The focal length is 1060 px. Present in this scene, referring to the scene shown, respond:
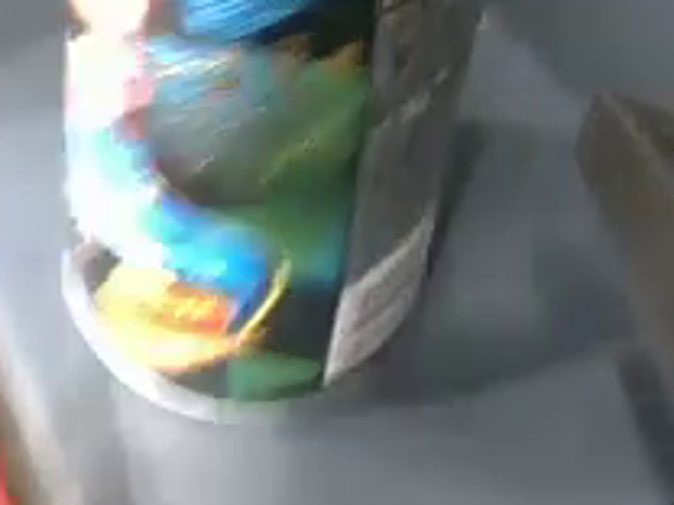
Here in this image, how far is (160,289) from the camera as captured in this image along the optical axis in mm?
163

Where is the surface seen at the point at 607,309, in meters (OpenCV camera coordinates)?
(0.051, 0.010, 0.223)

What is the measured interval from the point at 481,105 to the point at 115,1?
0.14m

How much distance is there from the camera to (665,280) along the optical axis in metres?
0.12

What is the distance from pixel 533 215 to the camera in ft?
0.77

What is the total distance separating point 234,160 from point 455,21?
3.2cm

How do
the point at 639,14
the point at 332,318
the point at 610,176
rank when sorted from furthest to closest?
the point at 639,14, the point at 332,318, the point at 610,176

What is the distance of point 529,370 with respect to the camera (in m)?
0.21

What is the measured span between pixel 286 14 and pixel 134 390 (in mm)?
107

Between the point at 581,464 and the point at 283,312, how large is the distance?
0.231 ft

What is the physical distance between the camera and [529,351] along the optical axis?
0.22 metres

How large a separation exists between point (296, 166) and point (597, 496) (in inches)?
3.86

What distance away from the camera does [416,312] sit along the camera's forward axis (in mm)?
218

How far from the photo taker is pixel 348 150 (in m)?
0.14

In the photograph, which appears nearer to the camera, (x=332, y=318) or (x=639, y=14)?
(x=332, y=318)

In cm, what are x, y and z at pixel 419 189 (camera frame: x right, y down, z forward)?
(1.1, -0.9, 15.7)

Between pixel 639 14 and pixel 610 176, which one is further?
pixel 639 14

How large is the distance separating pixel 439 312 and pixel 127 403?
64 millimetres

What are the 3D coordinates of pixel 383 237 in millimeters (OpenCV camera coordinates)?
(6, -2, 160)

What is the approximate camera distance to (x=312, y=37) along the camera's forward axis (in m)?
0.12

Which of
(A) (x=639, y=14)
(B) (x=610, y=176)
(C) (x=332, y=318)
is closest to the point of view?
(B) (x=610, y=176)

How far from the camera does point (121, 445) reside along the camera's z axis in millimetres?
196
